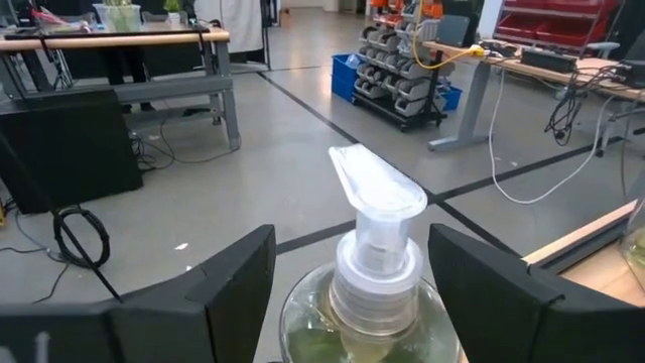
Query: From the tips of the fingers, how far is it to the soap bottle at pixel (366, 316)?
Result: ~2.4 centimeters.
